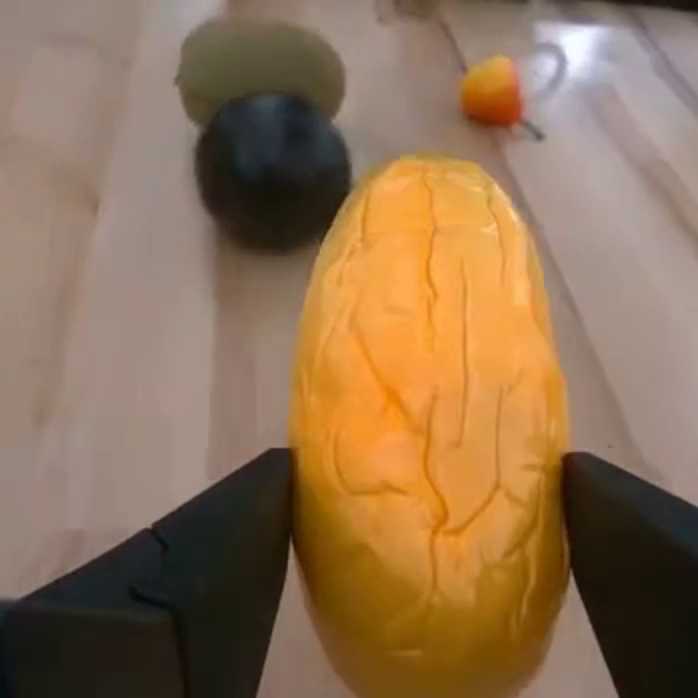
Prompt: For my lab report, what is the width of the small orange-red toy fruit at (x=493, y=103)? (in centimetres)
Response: 3.0 cm

